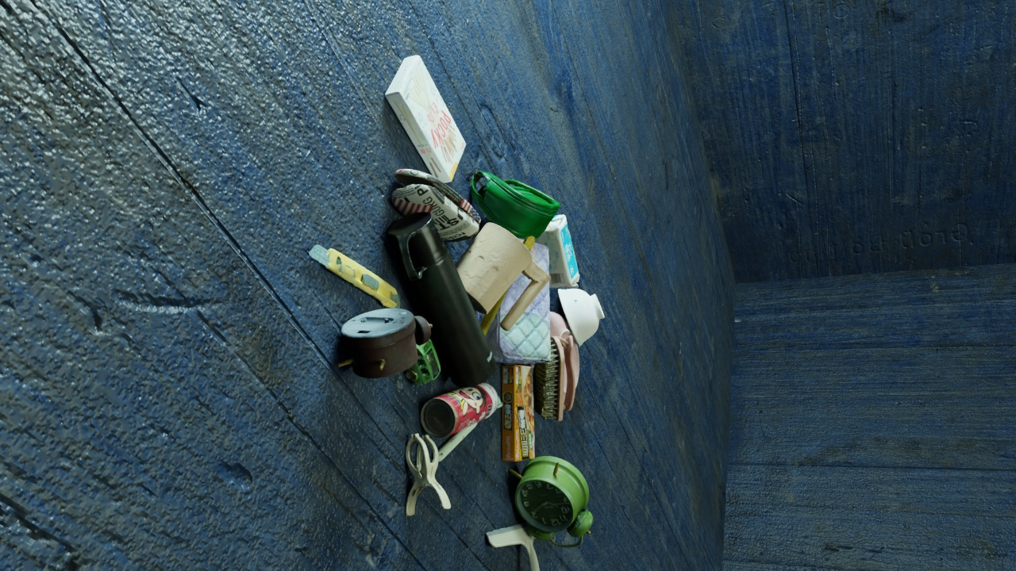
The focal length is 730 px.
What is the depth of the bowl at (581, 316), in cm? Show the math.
Edges: (559, 288), (581, 345)
Actual size across the line of sight ≈ 11.7 cm
Apparent size = √((581 - 559)² + (345 - 288)²) = 61 px
Distance from the camera = focal length · actual size / apparent size = 730 · 11.7 / 61 = 140.0 cm
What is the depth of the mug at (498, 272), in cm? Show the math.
Edges: (538, 264), (483, 331)
Actual size across the line of sight ≈ 12.3 cm
Apparent size = √((538 - 483)² + (331 - 264)²) = 87 px
Distance from the camera = focal length · actual size / apparent size = 730 · 12.3 / 87 = 103.2 cm
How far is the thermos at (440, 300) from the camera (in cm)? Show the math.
Edges: (402, 217), (476, 385)
Actual size across the line of sight ≈ 24.1 cm
Apparent size = √((476 - 402)² + (385 - 217)²) = 184 px
Distance from the camera = focal length · actual size / apparent size = 730 · 24.1 / 184 = 95.6 cm
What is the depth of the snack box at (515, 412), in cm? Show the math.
Edges: (517, 364), (518, 462)
Actual size across the line of sight ≈ 16.0 cm
Apparent size = √((518 - 517)² + (462 - 364)²) = 98 px
Distance from the camera = focal length · actual size / apparent size = 730 · 16.0 / 98 = 119.2 cm
